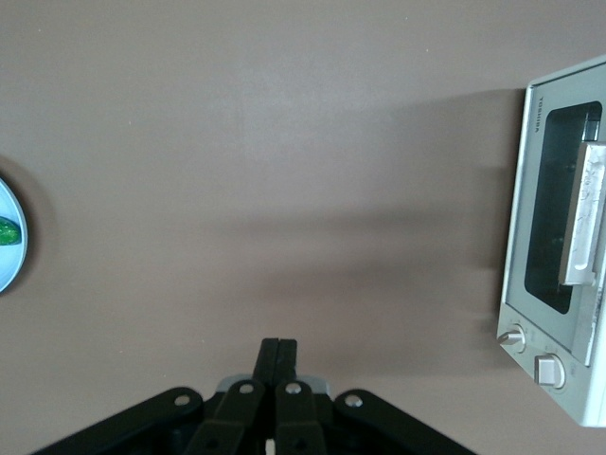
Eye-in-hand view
Operator: i need the depth for the oven
Report lengths in inches. Return JSON.
Robot: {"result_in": 18}
Operator: Would the handle be more than 10 inches from the camera in this shot? Return JSON.
Robot: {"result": true}
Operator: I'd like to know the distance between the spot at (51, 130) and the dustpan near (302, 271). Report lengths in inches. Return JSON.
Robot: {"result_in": null}
Operator: which one closer to camera, the spot at (532, 263) or the spot at (150, 299)? Return JSON.
Robot: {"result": "spot at (532, 263)"}
